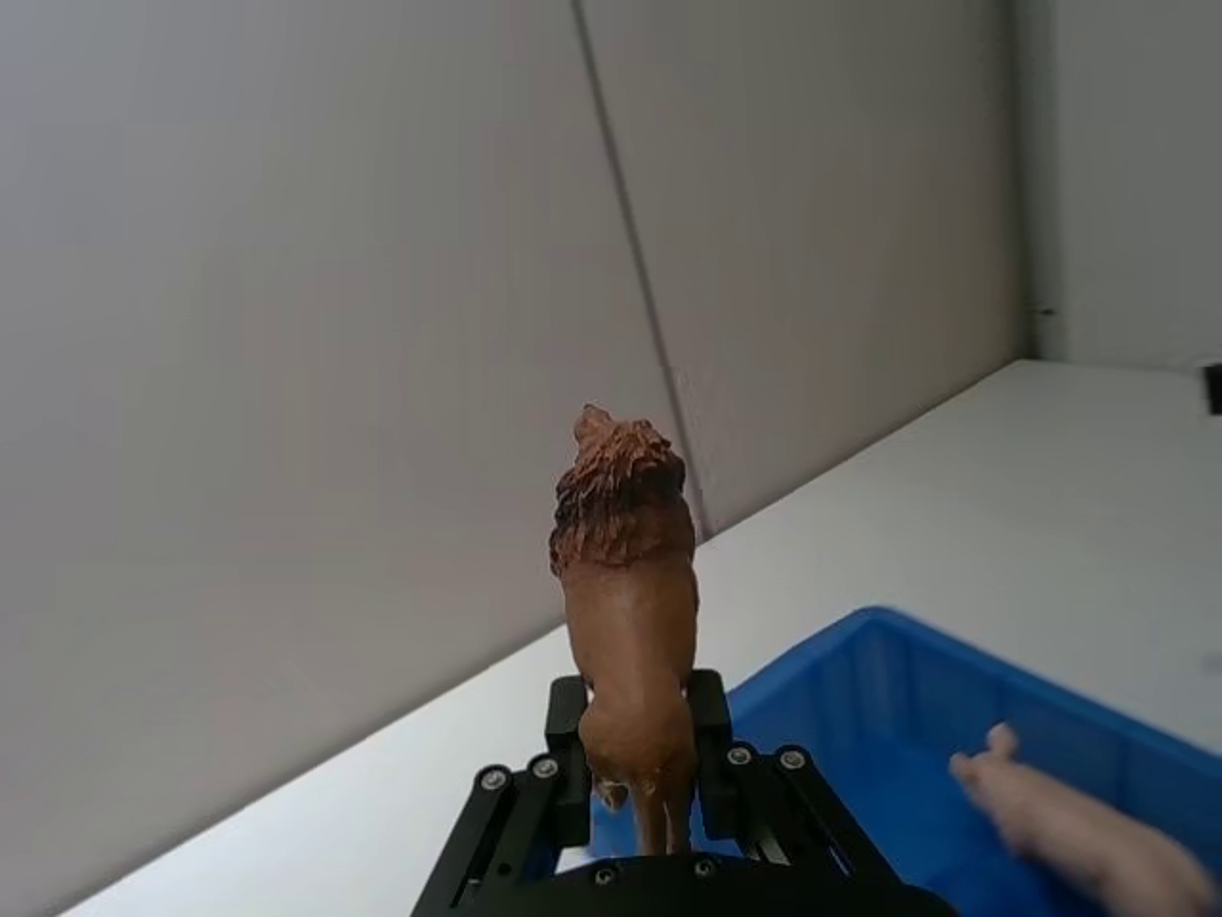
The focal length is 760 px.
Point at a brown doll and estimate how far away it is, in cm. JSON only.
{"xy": [629, 612], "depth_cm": 16.7}
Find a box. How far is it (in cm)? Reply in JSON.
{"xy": [860, 669], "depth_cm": 35.4}
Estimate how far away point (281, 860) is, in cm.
40.0
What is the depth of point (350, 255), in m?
0.43
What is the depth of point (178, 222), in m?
0.39
